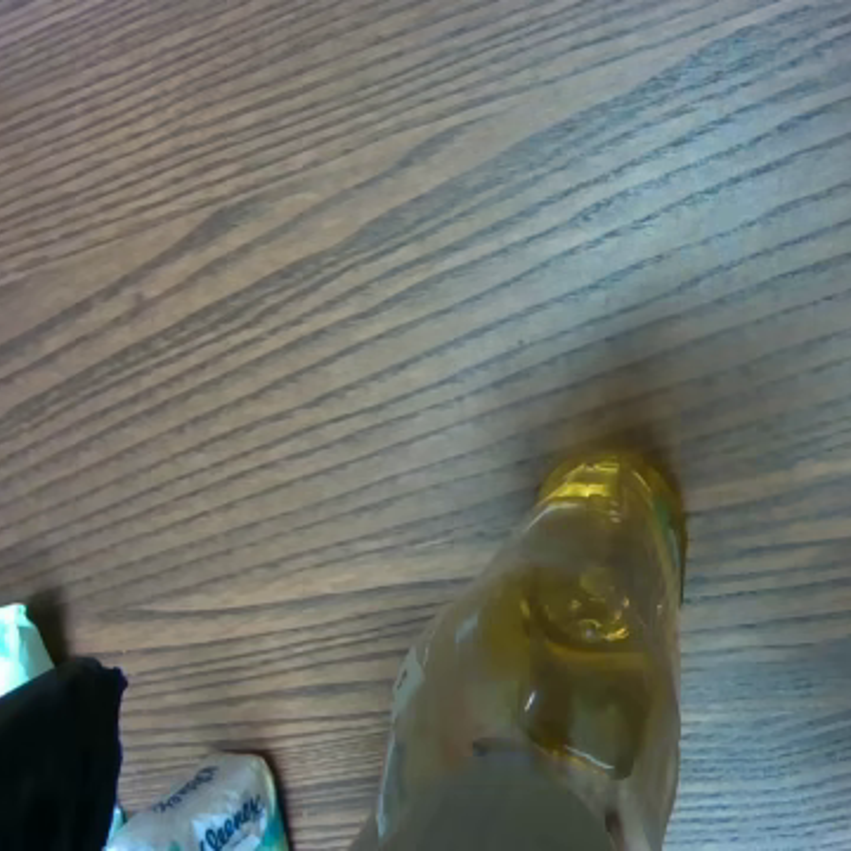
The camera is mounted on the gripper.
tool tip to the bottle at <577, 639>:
15 mm
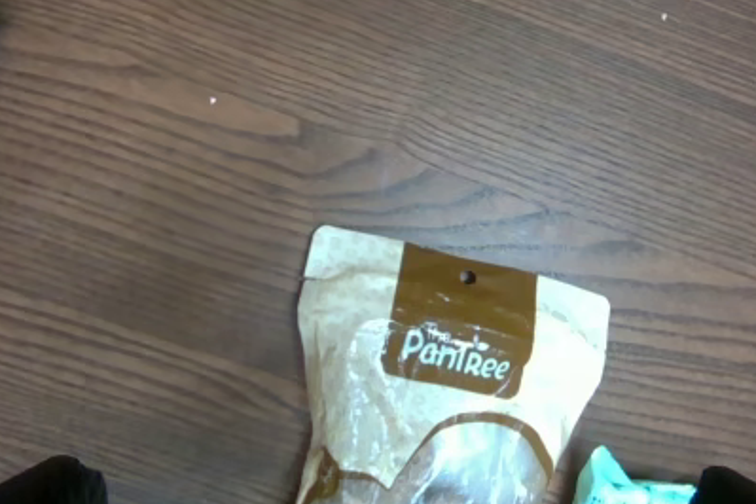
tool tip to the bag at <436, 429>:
191 mm
